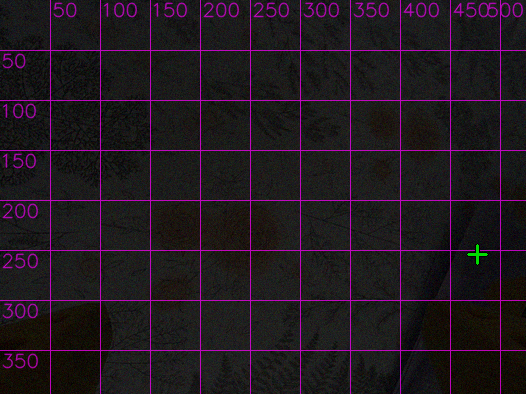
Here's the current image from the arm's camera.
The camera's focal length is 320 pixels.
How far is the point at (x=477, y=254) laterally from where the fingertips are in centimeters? 18.5 cm right, more or less.
